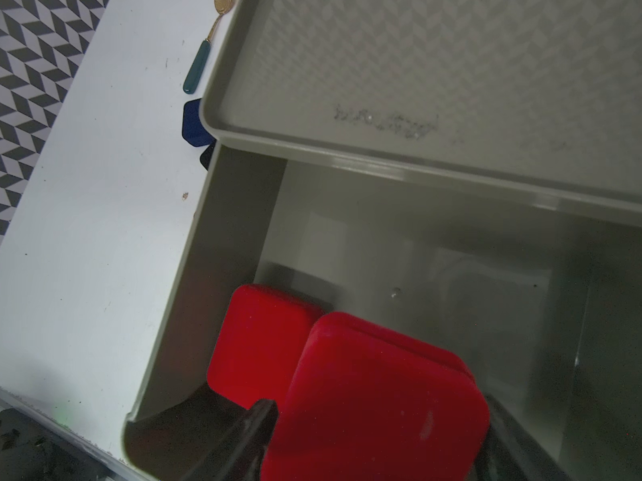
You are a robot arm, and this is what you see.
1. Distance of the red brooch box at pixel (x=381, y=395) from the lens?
0.070 metres from the camera.
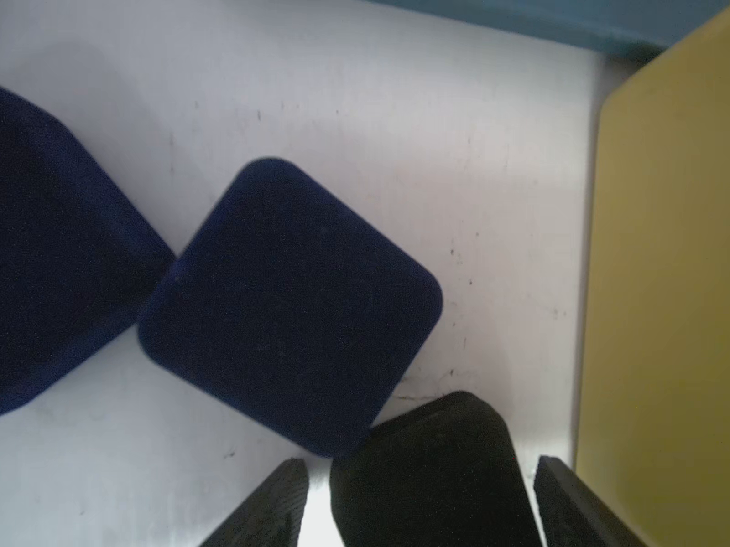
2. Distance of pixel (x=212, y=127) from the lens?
0.096 metres from the camera.
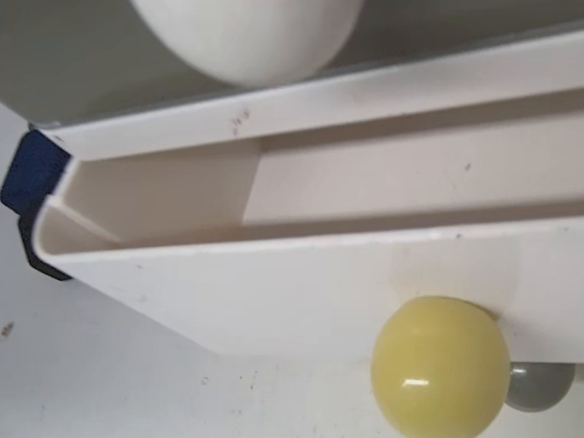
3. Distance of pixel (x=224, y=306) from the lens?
0.151 metres from the camera.
